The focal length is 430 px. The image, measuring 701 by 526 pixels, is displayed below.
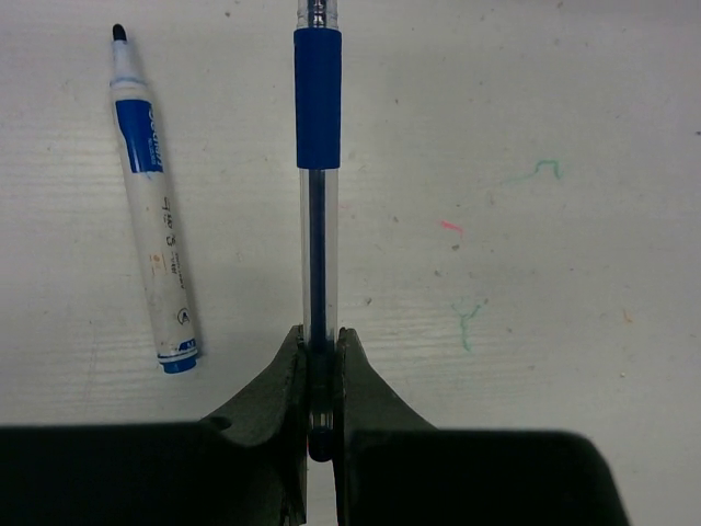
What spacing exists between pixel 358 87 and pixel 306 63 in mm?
116

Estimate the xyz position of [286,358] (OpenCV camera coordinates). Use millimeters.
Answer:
(-19, 25, 114)

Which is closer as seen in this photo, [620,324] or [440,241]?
[440,241]

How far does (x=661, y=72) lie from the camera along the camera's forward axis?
227 millimetres

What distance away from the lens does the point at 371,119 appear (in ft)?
0.64

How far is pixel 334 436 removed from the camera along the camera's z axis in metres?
0.11

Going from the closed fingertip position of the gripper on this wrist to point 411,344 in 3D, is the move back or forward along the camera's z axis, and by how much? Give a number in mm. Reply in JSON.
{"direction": "forward", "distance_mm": 57}

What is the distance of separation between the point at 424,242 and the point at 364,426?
0.14 metres

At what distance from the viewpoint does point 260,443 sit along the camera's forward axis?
6.2 centimetres

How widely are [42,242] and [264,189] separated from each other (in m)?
0.09

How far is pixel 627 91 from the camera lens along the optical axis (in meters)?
0.22

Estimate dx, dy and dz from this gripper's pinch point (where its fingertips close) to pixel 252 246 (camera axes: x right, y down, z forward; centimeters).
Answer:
(-3.8, -3.3, 3.8)

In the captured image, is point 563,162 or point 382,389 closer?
point 382,389

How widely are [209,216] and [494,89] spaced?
14.8 centimetres

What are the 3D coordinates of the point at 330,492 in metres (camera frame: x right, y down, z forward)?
(-0.013, 0.107, 0.200)

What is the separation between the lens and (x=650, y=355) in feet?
0.78

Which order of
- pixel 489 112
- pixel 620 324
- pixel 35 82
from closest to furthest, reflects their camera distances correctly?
pixel 35 82 < pixel 489 112 < pixel 620 324

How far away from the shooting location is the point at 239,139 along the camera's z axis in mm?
183

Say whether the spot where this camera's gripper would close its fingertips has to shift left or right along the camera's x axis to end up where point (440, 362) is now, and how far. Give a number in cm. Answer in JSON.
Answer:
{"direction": "right", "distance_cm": 4.9}

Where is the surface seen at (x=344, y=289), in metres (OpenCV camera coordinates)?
(-0.006, 0.011, 0.196)

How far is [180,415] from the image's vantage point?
18.4cm

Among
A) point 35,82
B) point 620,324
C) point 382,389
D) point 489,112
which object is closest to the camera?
point 382,389

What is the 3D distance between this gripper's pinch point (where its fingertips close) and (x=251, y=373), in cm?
6.1

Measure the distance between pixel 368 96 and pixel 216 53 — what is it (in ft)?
0.22

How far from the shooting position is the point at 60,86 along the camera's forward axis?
167 mm

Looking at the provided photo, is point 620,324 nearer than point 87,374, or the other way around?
point 87,374

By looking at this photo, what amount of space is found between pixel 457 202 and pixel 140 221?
139 mm
